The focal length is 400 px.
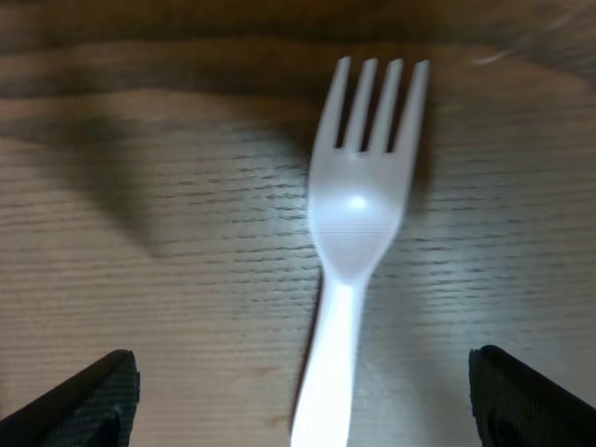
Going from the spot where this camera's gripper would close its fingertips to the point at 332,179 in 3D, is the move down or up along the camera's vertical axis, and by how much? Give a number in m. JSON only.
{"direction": "up", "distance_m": 0.046}

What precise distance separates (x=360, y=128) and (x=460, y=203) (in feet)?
0.12

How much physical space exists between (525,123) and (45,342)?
16.7 cm

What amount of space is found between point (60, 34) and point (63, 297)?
82 millimetres

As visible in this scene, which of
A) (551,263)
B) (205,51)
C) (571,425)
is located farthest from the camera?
(551,263)

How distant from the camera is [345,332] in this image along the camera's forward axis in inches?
5.32

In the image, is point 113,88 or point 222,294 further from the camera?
point 222,294

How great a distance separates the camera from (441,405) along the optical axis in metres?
0.15

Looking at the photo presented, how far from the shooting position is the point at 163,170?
0.11m

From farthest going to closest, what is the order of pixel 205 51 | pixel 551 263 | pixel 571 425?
pixel 551 263 > pixel 205 51 > pixel 571 425

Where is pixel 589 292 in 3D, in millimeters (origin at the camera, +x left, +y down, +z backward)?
(-92, 22, -123)

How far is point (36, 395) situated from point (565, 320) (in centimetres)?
19.7

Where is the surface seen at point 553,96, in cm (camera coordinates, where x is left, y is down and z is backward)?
(-6.1, -3.1, -9.3)

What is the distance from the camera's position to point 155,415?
0.16 meters

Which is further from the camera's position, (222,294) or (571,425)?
(222,294)

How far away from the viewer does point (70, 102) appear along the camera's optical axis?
0.10 metres

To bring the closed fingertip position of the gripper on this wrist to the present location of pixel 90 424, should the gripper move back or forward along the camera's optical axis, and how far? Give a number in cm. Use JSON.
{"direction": "back", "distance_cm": 1.8}

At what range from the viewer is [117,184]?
112 mm

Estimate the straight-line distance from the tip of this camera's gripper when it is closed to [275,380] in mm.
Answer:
62

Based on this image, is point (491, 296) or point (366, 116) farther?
point (491, 296)

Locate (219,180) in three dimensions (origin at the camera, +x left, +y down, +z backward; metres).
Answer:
(0.021, -0.011, -0.109)

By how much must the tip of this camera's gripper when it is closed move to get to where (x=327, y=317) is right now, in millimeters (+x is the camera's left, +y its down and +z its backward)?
(-7, -3, -37)

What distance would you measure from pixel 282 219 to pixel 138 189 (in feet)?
0.13

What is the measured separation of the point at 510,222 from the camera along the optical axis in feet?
0.37

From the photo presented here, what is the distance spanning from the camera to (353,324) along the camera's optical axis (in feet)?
0.44

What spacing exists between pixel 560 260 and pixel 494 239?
2.3 cm

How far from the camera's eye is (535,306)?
0.13m
